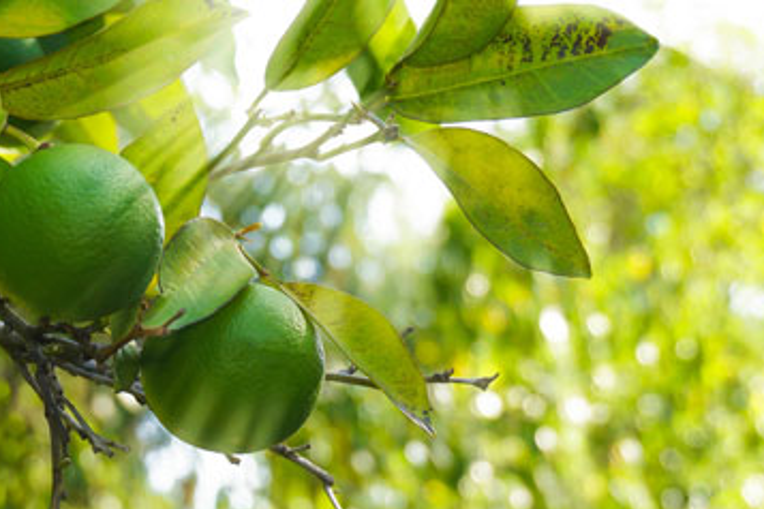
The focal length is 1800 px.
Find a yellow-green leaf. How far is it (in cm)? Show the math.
Position in the image: (506, 199)
Endpoints: (422, 131), (587, 274)
Size in pixels = √((587 - 422)² + (274 - 131)²) = 218 px
Actual size ≈ 7.5 cm
Distance = focal length × actual size / size in pixels = 1800 × 7.5 / 218 = 61.9 cm
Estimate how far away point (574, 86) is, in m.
0.611
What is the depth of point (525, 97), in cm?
61.7
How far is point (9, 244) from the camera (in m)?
0.572
